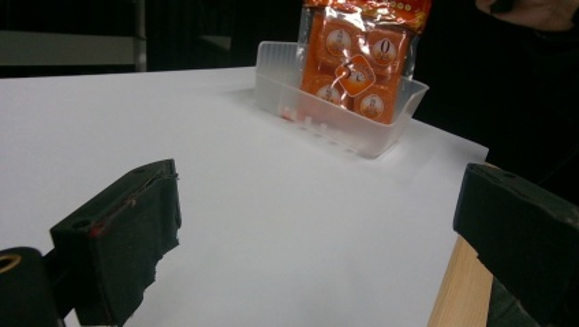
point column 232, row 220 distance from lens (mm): 234
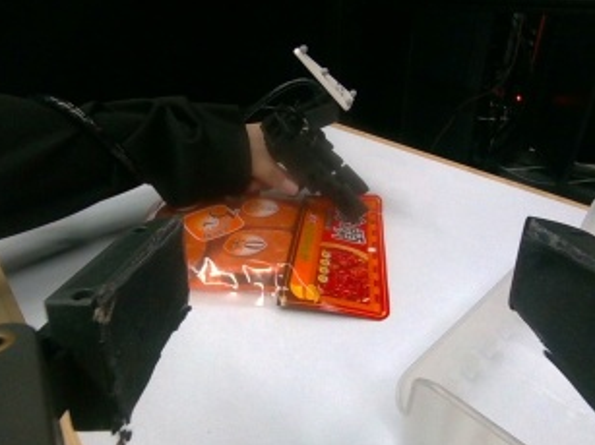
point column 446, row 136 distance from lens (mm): 1692
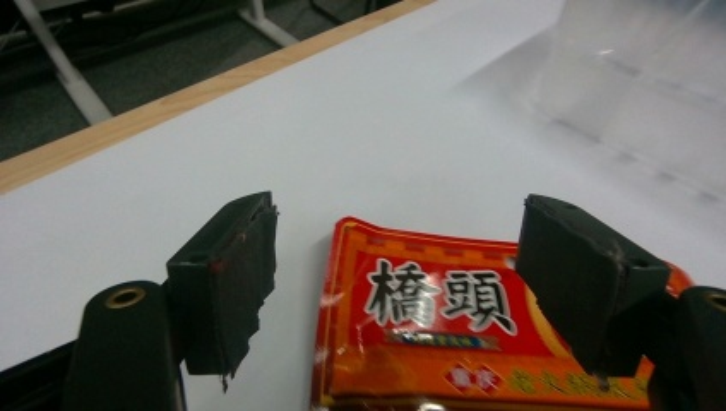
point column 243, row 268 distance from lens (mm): 79
